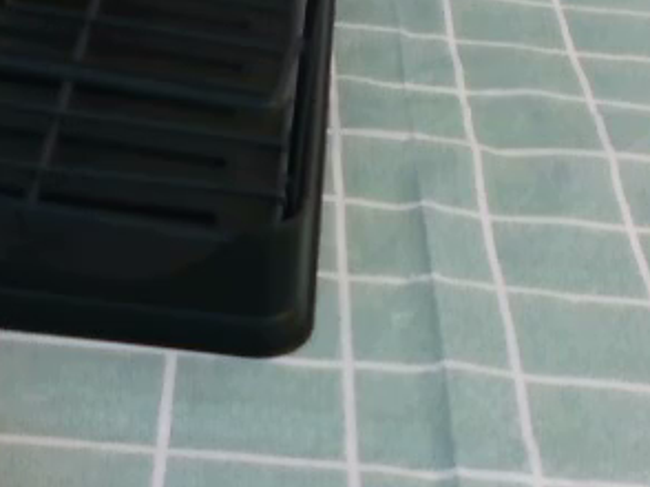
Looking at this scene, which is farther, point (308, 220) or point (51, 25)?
point (51, 25)

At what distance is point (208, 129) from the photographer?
435 millimetres

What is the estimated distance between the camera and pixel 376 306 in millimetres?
396

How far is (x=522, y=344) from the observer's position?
0.392 m

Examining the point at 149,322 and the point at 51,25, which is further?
the point at 51,25

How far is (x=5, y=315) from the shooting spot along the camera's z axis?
36.2 centimetres

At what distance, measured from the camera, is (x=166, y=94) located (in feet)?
1.462

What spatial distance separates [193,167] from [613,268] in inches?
5.42

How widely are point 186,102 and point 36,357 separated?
126 mm

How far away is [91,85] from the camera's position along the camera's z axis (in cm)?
44.6

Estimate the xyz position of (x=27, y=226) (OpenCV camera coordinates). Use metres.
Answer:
(-0.078, -0.004, 0.349)

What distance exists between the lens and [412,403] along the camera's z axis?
36.2 centimetres

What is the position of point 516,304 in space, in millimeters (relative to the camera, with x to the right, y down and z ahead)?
(58, 19, 407)

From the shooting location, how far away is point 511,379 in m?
0.377

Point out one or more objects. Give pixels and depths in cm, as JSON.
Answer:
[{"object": "rack", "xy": [47, 131], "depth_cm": 42.6}, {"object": "green tiled table", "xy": [600, 286], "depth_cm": 42.2}]

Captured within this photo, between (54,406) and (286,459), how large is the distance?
0.203 ft

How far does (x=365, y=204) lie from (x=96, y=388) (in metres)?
0.129
